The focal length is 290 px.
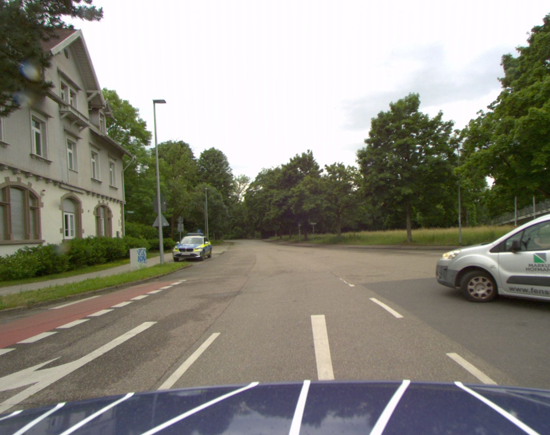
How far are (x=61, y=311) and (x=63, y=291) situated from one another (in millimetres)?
2273

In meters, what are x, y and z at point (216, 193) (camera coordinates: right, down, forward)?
(-9.90, -4.11, 54.64)

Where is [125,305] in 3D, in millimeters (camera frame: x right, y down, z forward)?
(-3652, 2220, 7712)

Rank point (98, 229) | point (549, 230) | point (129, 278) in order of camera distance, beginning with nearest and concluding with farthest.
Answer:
point (549, 230)
point (129, 278)
point (98, 229)

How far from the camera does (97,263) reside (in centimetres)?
1658

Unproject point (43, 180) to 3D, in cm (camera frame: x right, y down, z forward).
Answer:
(-1169, -183, 1678)

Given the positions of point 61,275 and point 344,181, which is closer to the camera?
point 61,275

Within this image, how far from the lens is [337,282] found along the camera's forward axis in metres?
8.93

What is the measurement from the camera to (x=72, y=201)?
64.8 ft

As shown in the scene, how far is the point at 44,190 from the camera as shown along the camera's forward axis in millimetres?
16886

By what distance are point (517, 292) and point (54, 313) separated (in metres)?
9.88

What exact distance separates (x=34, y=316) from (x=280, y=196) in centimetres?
3725

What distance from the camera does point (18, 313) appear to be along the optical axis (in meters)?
7.68

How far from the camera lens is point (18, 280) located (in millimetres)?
11857

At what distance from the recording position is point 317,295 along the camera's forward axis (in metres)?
7.33

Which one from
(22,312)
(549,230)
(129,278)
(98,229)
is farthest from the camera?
(98,229)

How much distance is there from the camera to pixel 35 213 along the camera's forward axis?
16.1 m

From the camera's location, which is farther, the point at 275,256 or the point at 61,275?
the point at 275,256

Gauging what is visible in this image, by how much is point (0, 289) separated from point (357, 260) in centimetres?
1380

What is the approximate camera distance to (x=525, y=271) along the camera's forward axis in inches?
174

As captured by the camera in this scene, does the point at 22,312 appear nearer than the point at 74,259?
Yes

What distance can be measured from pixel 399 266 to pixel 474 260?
21.3ft

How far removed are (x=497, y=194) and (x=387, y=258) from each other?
41.2 ft
